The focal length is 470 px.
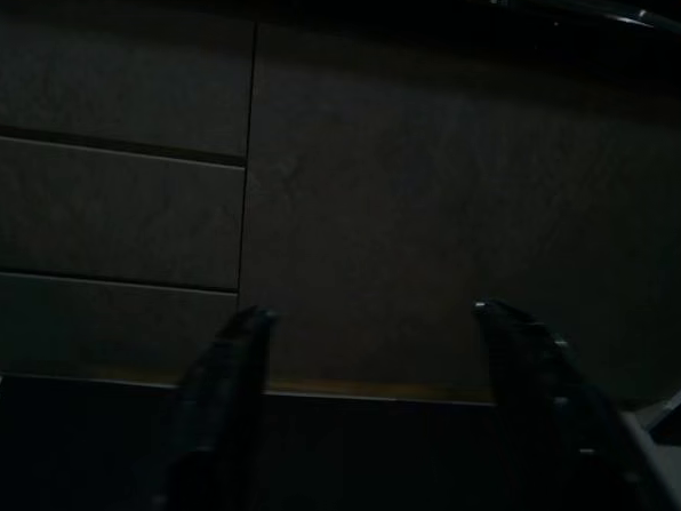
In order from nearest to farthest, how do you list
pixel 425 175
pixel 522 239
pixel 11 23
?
1. pixel 11 23
2. pixel 425 175
3. pixel 522 239

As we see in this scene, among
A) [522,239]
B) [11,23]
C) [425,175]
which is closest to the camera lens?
[11,23]

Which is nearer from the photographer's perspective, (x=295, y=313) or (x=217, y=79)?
(x=217, y=79)

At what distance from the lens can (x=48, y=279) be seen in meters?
0.689

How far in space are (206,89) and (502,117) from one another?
0.347 meters

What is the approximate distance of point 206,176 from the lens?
589 mm

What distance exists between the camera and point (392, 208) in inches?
25.09

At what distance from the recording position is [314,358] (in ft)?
2.808

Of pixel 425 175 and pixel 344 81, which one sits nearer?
pixel 344 81

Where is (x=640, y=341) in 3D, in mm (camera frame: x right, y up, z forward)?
(565, -161, 865)

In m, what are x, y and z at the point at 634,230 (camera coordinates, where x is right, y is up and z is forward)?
(0.440, 0.038, 0.685)

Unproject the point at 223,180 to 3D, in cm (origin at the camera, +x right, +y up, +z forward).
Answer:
(-14.9, 9.6, 59.3)

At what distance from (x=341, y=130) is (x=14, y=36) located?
348mm

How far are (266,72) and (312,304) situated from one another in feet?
1.235

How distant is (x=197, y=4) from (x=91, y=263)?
402 mm

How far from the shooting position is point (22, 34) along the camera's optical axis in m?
0.467

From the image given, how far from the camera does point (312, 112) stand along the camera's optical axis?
21.23 inches

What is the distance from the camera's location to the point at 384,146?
1.882 ft

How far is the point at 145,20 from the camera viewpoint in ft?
1.520

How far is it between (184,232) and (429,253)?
352mm

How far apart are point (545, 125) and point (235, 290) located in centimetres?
49.5

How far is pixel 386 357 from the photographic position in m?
0.863

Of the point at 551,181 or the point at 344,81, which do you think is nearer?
the point at 344,81
